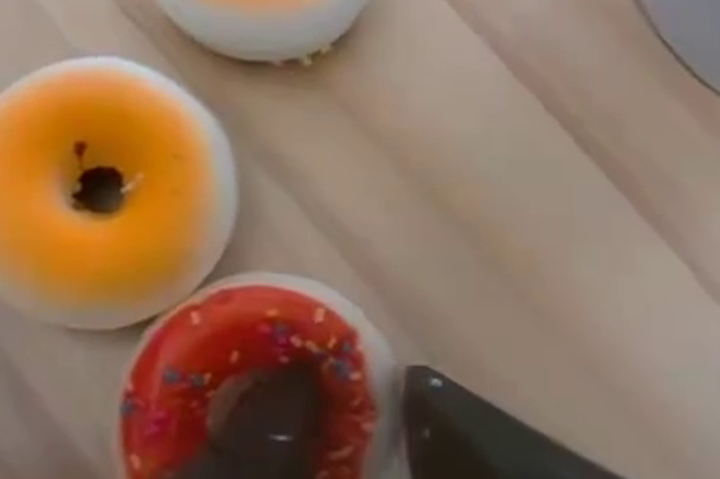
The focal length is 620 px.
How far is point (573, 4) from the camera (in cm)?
13.5
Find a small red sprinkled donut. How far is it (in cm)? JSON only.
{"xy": [261, 321], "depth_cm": 10.0}
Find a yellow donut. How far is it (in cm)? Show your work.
Pixel: (97, 189)
Edge pixels: (96, 59), (96, 327)
Apparent size = 327 - 59 = 268 px
True size ≈ 4.6 cm
Depth = focal length * true size / apparent size = 620 * 4.6 / 268 = 10.6 cm
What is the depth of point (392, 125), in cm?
12.7
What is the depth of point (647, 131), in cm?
13.0
